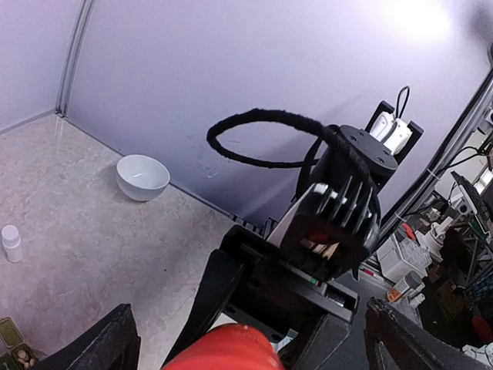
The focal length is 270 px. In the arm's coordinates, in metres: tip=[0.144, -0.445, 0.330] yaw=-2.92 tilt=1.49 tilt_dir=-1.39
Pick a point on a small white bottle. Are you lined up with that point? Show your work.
Small white bottle: pixel (16, 250)
Where the gripper would land if lowered straight down: below the image
Gap right in the image ≈ -0.252 m
Gap up in the image ≈ 0.153 m
Image right, in the arm's axes = (cos(yaw), sin(yaw)) = (cos(-2.92), sin(-2.92)) = (-0.976, -0.220)
Image up, in the arm's axes = (-sin(yaw), cos(yaw)) = (0.220, -0.976)
Move = gap right × image right + gap up × image up = -0.252 × (-0.976, -0.220) + 0.153 × (0.220, -0.976) = (0.280, -0.094) m
New position = tip + move = (0.144, -0.445) + (0.280, -0.094) = (0.424, -0.539) m
Length of the move = √(0.280² + (-0.094)²) = 0.295 m
Lined up (within 0.02 m)? 0.295 ≥ 0.02, so no
